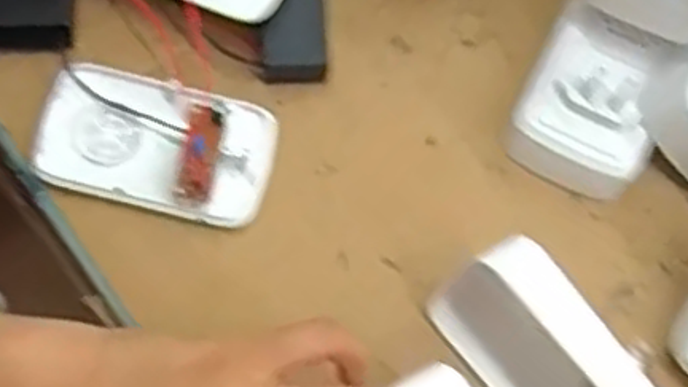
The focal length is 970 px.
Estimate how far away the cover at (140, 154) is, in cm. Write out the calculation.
Edges: (39, 118), (270, 175)
True size ≈ 10.1 cm
Size in pixels = √((270 - 39)² + (175 - 118)²) = 238 px
Distance from the camera = focal length · true size / size in pixels = 970 · 10.1 / 238 = 41.2 cm
